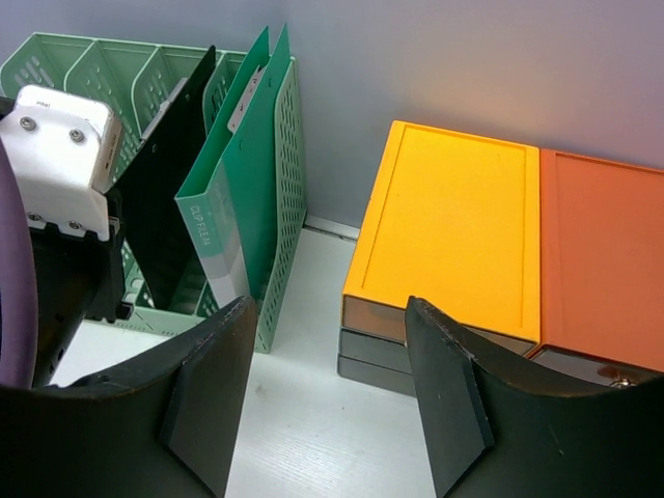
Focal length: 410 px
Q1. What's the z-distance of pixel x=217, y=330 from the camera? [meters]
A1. 0.108 meters.

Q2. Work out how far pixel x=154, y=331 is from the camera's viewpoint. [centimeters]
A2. 55.7 centimeters.

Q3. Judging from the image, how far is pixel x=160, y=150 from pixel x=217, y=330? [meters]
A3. 0.312 meters.

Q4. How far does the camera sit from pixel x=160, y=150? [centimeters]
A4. 37.1 centimeters.

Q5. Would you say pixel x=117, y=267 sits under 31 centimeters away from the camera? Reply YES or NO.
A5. YES.

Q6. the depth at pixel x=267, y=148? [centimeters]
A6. 42.1 centimeters.

